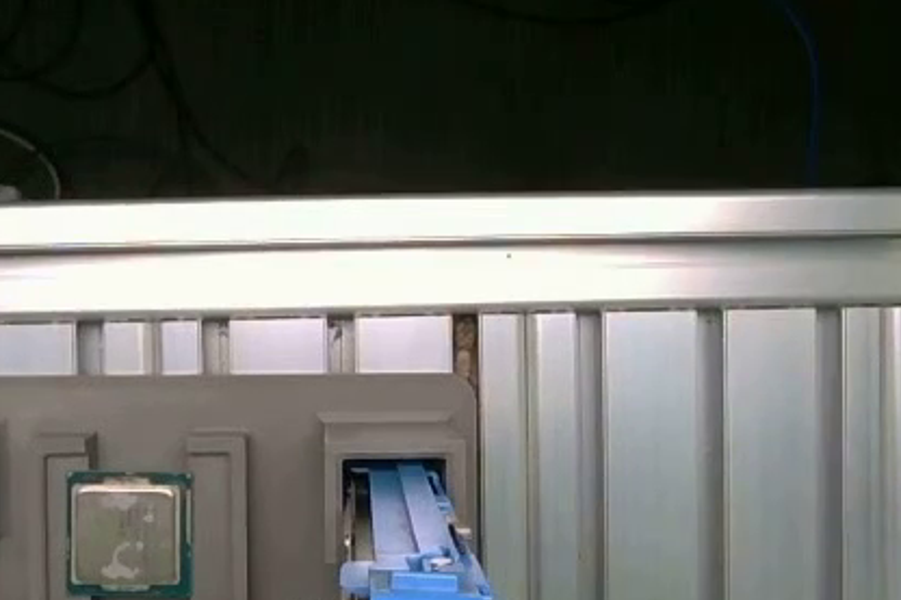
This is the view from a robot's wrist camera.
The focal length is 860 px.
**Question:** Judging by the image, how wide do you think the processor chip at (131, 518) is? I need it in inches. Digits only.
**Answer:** 1.4

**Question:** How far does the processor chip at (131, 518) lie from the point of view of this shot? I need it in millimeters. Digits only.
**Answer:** 253

